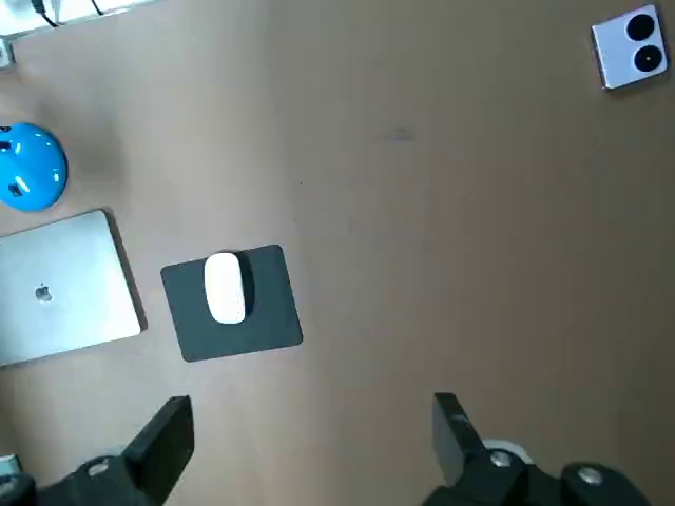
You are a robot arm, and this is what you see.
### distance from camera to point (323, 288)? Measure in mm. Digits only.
626

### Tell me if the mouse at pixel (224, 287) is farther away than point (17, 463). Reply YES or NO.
NO.

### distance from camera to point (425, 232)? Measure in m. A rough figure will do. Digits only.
0.59

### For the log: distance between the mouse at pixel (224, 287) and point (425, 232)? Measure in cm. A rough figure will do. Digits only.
32

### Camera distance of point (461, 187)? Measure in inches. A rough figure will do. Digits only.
23

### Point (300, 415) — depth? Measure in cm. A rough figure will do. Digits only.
66

